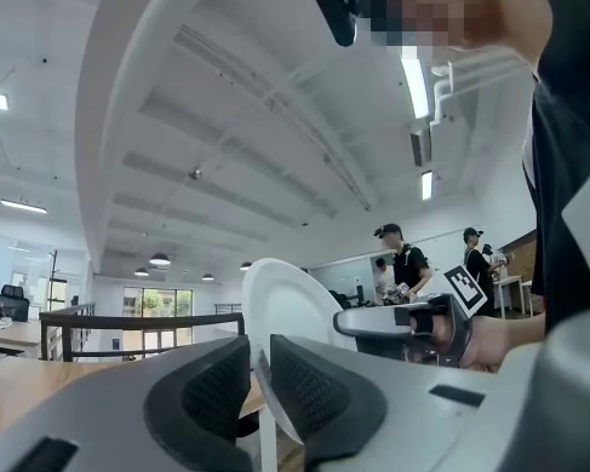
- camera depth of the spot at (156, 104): 178 cm
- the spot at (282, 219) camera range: 593 cm
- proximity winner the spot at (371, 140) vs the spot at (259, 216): the spot at (371, 140)
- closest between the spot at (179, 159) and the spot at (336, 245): the spot at (179, 159)
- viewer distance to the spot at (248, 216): 536 cm
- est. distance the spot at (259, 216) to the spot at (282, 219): 87 cm
